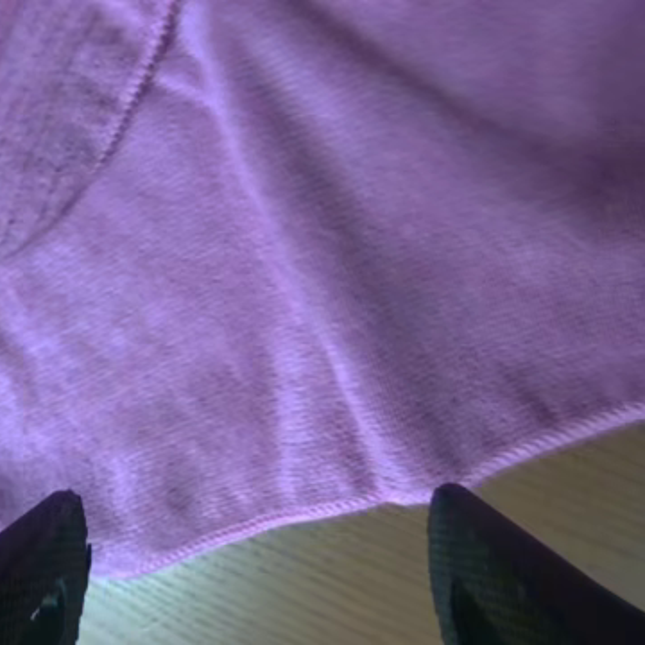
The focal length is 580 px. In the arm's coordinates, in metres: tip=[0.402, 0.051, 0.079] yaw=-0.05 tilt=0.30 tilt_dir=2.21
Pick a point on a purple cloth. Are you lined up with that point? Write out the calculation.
Purple cloth: at (291, 251)
Going straight down, the gripper lands at: (304, 379)
Error right in the image ~ -0.005 m
Error up in the image ~ 0.039 m
Image right, in the arm's axes = (cos(yaw), sin(yaw)) = (cos(-0.05), sin(-0.05)) = (0.999, -0.050)
Image up, in the arm's axes = (-sin(yaw), cos(yaw)) = (0.050, 0.999)
Move = error right * image right + error up * image up = -0.005 * (0.999, -0.050) + 0.039 * (0.050, 0.999) = (-0.003, 0.039) m
Target = tip + move = (0.402, 0.051) + (-0.003, 0.039) = (0.399, 0.090) m
Length of the move = sqrt((-0.003)**2 + 0.039**2) = 0.039 m
Lined up (within 0.02 m)? 0.039 >= 0.02, so no
